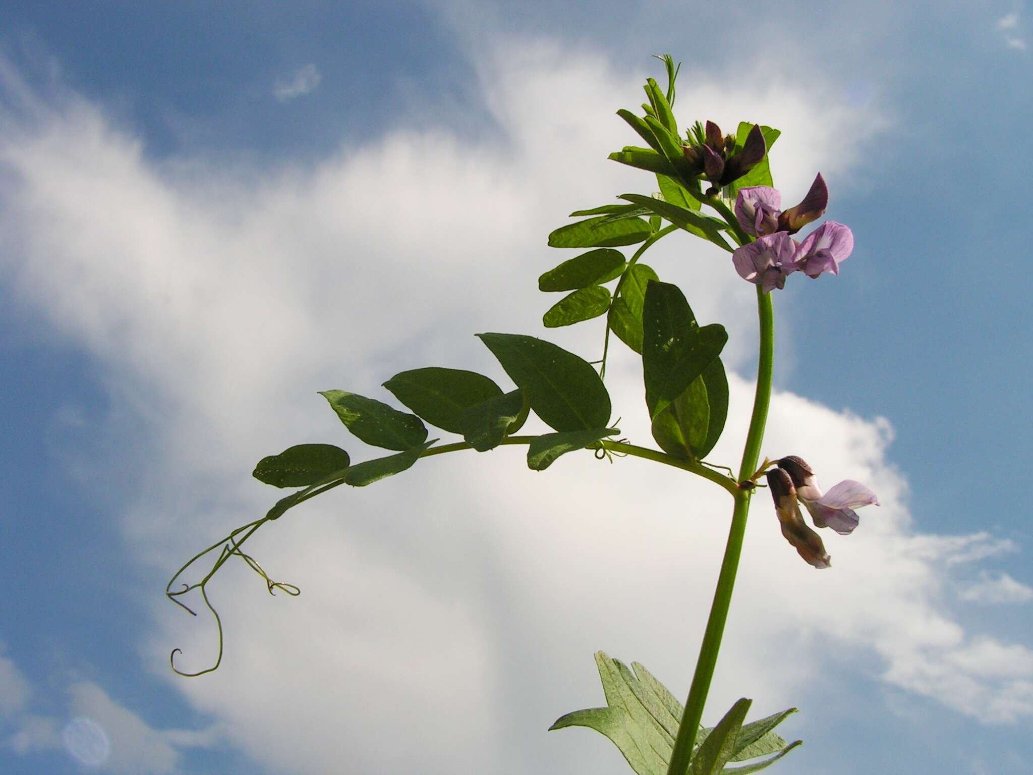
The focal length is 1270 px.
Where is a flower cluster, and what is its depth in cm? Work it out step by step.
Position in the image: (780, 241)
Edge pixels: (743, 229), (852, 241)
Apparent span = √((852 - 743)² + (241 - 229)²) = 110 px
Actual span ≈ 1.4 cm
Distance from the camera = focal length × actual span / apparent span = 1270 × 1.4 / 110 = 16.2 cm
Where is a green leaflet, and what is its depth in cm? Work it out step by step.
Position in the image: (674, 345)
Edge pixels: (671, 402), (676, 285)
Apparent span = √((676 - 671)² + (402 - 285)²) = 117 px
Actual span ≈ 1.5 cm
Distance from the camera = focal length × actual span / apparent span = 1270 × 1.5 / 117 = 16.3 cm
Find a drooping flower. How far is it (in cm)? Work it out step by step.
Position in the image: (795, 520)
Edge pixels: (770, 469), (820, 568)
Apparent span = √((820 - 770)² + (568 - 469)²) = 111 px
Actual span ≈ 1.4 cm
Distance from the camera = focal length × actual span / apparent span = 1270 × 1.4 / 111 = 16.0 cm
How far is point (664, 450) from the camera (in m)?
0.17
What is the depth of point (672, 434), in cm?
16.5
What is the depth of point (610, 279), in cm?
19.9
